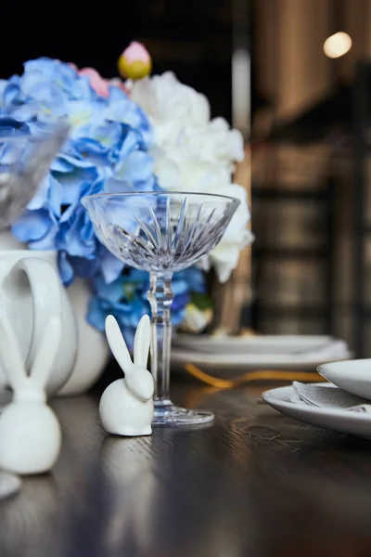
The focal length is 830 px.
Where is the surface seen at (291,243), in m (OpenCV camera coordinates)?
(0.64, -0.21, 5.06)

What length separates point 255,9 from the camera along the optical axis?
588 centimetres

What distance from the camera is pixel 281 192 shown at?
4.95m

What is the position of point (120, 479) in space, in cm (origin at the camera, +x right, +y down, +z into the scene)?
(-4, 11, 47)

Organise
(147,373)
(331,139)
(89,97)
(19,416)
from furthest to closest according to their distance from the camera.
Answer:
(331,139), (89,97), (147,373), (19,416)

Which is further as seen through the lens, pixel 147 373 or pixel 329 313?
pixel 329 313

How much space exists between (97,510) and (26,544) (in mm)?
62

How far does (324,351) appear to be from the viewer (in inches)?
44.9

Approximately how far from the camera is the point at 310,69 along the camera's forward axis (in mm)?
5789

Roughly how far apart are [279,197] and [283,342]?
152 inches

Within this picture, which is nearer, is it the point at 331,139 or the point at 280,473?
the point at 280,473

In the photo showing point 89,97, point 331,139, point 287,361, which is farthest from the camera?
point 331,139

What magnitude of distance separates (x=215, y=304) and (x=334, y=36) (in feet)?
15.6

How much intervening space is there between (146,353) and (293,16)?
5513 mm

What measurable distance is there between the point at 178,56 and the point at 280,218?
1373mm

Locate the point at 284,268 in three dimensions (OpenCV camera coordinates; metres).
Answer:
(0.61, -0.06, 5.13)

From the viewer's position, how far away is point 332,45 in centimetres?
555

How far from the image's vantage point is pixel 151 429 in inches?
24.9

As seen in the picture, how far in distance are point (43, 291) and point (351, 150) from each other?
4.02 meters

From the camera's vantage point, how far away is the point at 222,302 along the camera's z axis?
1.26 metres

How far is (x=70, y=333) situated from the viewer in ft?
2.37

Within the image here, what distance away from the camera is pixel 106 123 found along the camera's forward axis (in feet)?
2.70

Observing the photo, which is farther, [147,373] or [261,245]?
[261,245]
